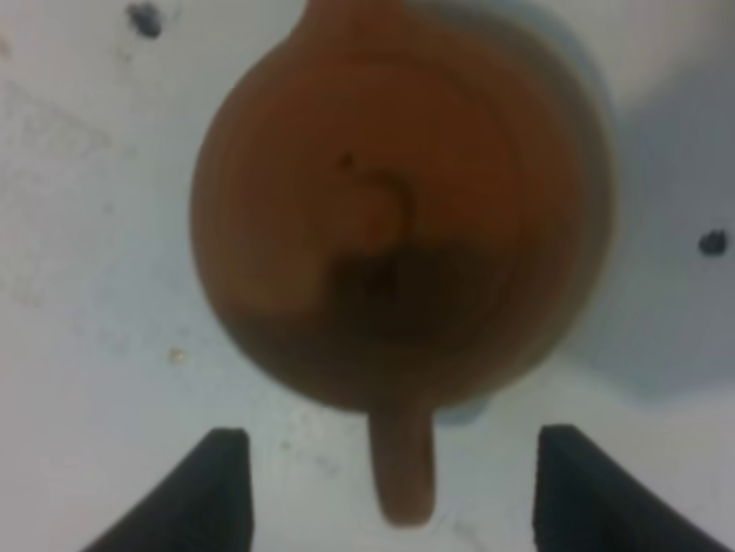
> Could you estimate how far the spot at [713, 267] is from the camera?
19.0 cm
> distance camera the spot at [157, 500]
9.2 cm
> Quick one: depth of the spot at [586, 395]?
19.9 cm
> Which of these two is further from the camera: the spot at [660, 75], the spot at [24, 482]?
the spot at [24, 482]
